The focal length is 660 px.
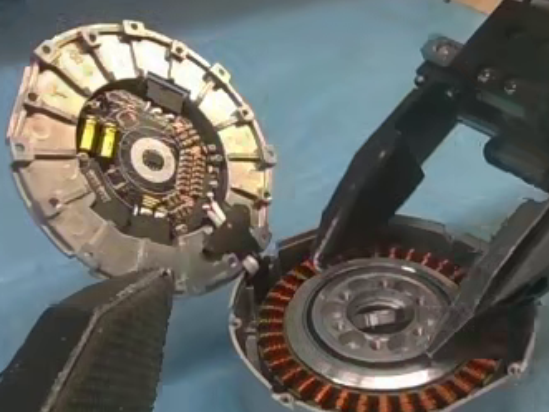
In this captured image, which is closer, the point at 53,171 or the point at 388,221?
the point at 53,171

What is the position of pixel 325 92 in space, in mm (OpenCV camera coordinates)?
(33, -71, 412)

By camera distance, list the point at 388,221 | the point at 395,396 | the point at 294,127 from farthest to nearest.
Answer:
the point at 294,127, the point at 388,221, the point at 395,396

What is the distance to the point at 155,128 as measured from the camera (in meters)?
0.209

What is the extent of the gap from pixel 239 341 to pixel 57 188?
6.8cm

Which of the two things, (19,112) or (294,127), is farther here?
(294,127)

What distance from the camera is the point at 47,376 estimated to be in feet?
0.232

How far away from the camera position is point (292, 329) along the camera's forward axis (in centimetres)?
19.6

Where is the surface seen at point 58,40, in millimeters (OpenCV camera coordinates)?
(-61, -47, 192)

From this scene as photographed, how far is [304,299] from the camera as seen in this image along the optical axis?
206mm

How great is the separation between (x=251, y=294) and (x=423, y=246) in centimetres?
6.2

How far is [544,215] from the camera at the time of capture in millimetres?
177

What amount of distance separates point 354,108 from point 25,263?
20.5 cm

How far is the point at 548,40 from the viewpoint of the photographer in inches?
7.56

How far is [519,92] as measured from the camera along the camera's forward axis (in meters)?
0.191

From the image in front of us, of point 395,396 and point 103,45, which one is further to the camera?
point 103,45

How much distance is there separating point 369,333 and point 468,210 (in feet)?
0.413

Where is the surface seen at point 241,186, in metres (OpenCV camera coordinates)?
(-0.010, -0.006, 0.217)

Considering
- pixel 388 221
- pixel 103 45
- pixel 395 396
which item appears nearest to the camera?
pixel 395 396

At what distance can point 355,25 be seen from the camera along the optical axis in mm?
522

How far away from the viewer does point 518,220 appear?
18.2 centimetres

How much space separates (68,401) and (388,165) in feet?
0.540

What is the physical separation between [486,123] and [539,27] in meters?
0.033
